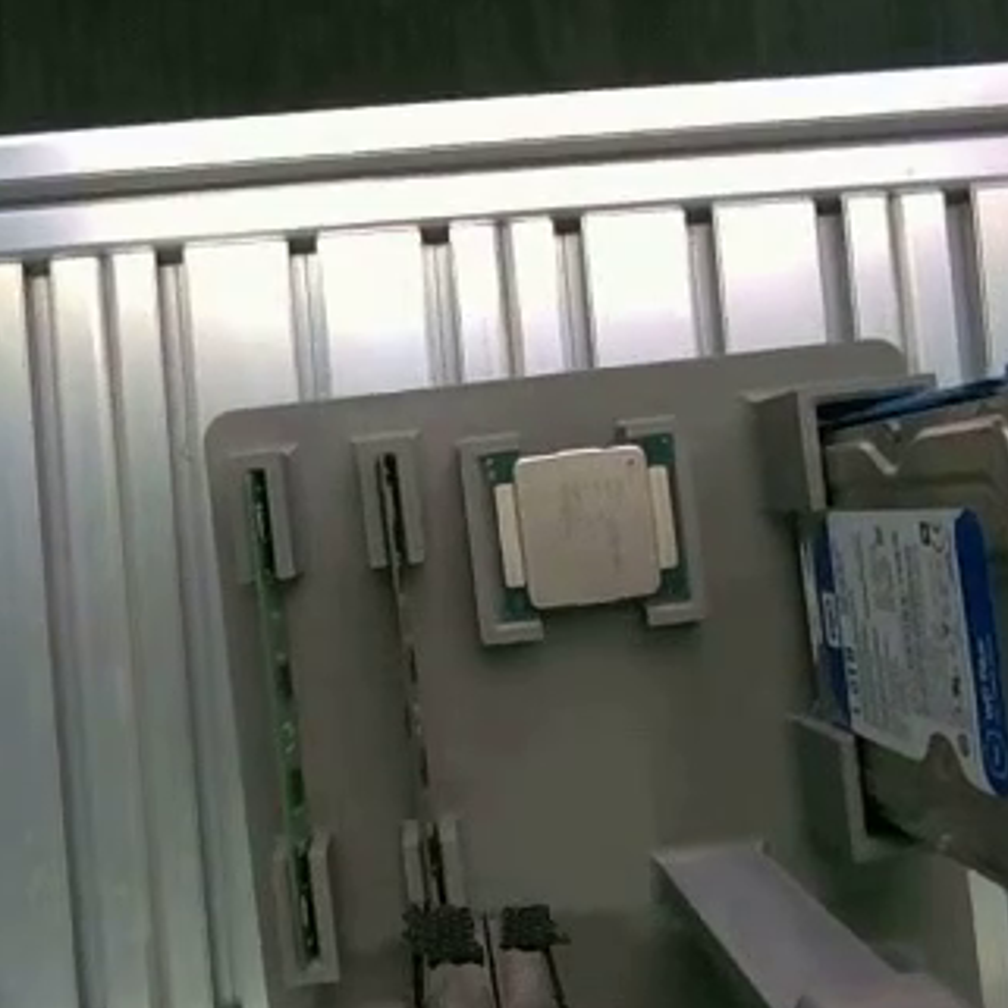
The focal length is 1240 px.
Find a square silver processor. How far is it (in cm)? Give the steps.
Pixel: (582, 500)
Edge pixels: (578, 450), (597, 603)
Apparent span = sqrt((597 - 578)**2 + (603 - 450)**2) = 154 px
Real span ~ 4.3 cm
Distance from the camera = focal length * real span / apparent span = 1240 * 4.3 / 154 = 34.6 cm
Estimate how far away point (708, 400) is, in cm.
36.5
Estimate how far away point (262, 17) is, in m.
1.210
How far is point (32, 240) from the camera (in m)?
0.369
